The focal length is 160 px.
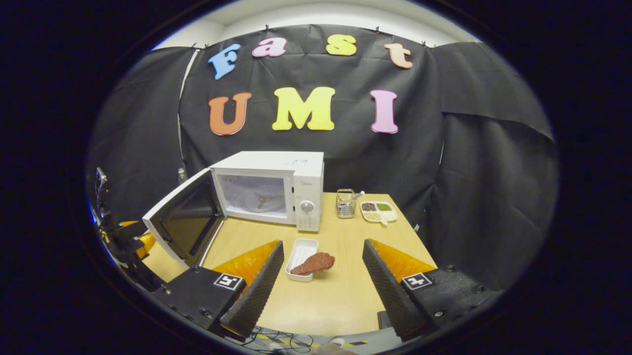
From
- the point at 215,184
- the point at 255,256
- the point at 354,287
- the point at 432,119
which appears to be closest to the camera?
the point at 255,256

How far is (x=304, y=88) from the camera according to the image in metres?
0.788

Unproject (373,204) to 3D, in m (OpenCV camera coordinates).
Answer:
(0.256, 0.126, 0.720)

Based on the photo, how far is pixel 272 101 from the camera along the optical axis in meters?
0.815

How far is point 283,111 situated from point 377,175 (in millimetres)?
724

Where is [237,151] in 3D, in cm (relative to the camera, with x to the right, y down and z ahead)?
(-52.8, -22.2, 89.9)

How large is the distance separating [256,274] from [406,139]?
1.014 meters

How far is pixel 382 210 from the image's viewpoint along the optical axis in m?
0.672

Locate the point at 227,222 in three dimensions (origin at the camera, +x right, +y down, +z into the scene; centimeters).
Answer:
(-38.2, 19.4, 55.8)

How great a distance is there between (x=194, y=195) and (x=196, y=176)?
0.265 feet

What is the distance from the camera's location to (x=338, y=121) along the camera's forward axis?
2.799 feet

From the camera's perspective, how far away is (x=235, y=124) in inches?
32.78

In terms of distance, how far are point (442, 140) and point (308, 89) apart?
0.936 metres

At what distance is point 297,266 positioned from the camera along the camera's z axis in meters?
0.364

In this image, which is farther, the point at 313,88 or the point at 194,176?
the point at 313,88

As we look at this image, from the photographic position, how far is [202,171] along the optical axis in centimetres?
46.3

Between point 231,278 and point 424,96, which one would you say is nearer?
point 231,278

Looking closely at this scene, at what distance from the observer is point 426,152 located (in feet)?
2.732

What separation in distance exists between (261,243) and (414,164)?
97.4 centimetres

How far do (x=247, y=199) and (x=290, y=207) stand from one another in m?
0.252

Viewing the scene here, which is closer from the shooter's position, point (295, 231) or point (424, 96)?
point (295, 231)

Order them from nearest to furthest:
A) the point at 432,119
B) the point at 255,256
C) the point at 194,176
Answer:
the point at 255,256 < the point at 194,176 < the point at 432,119

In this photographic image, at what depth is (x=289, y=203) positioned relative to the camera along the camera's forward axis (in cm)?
52.9
